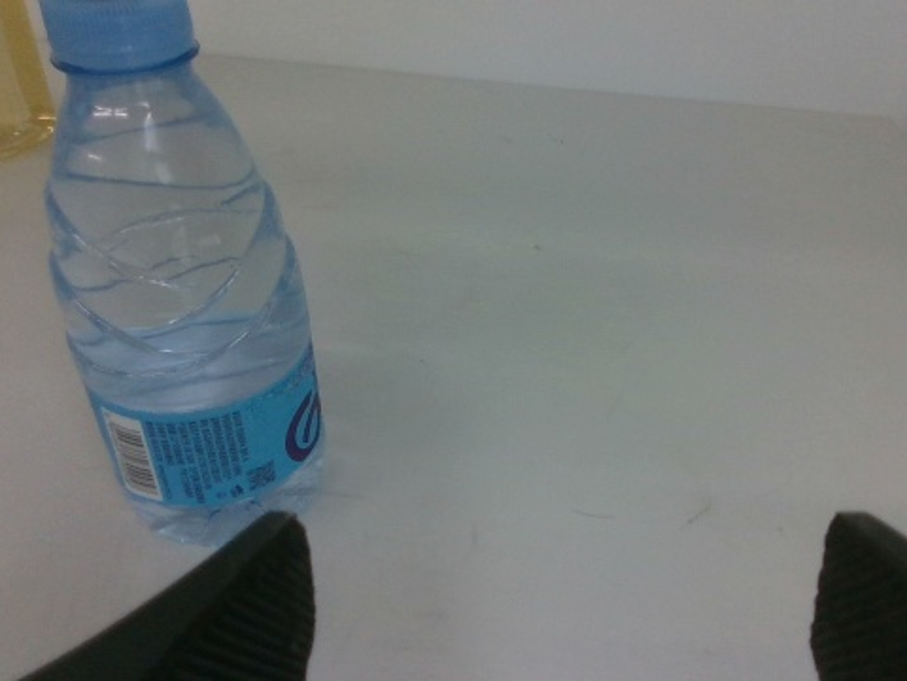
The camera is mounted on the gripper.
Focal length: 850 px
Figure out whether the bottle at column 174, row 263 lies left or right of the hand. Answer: left
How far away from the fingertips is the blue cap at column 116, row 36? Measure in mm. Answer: around 151 millimeters
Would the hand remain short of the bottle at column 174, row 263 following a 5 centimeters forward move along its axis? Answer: yes
